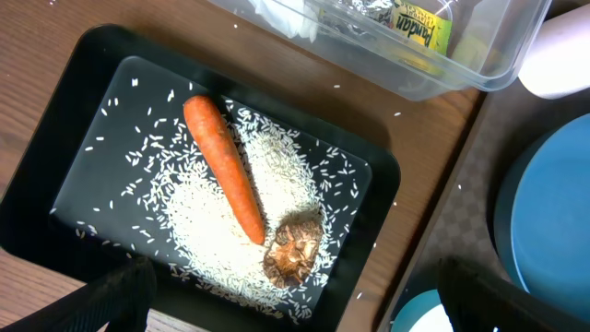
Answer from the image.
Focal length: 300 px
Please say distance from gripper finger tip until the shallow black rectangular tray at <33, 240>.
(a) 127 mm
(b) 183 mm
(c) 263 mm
c
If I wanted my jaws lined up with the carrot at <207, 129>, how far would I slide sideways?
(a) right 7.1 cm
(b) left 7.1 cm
b
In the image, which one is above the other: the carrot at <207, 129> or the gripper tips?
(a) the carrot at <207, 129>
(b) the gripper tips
a
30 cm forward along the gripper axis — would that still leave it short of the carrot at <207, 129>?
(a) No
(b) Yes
a
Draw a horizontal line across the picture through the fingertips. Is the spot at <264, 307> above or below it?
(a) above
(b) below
b
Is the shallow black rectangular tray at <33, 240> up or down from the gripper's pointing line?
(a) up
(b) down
b
